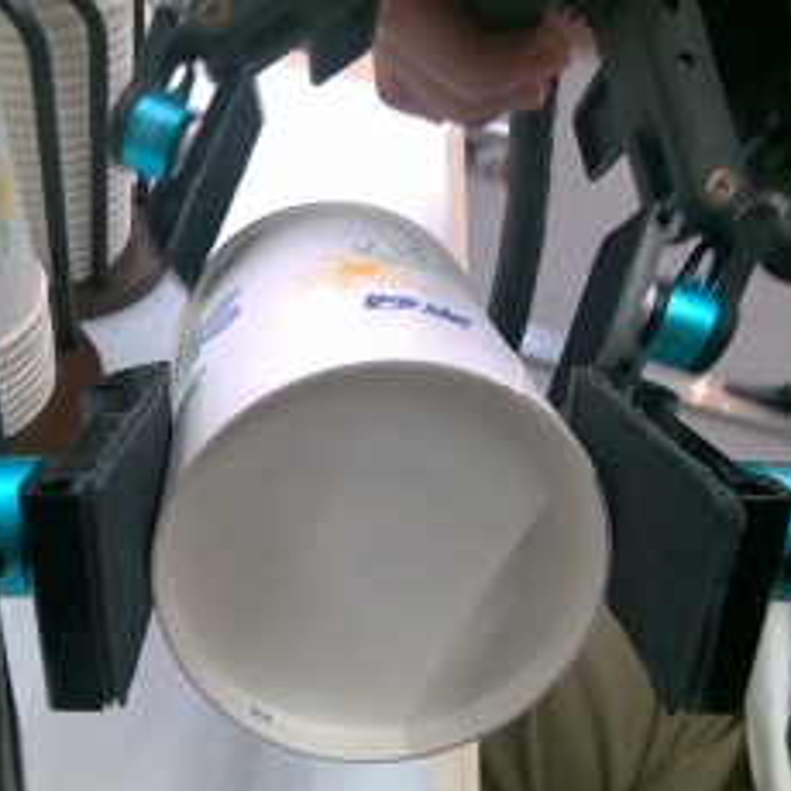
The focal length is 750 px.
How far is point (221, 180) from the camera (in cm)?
14.4
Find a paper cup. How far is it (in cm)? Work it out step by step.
Pixel: (380, 572)
Endpoints: (173, 464), (604, 508)
Apparent size = sqrt((604 - 173)**2 + (508 - 464)**2) = 433 px
True size ~ 4.9 cm
Distance = focal length * true size / apparent size = 750 * 4.9 / 433 = 8.5 cm
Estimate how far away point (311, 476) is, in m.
0.08
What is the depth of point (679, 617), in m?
0.08
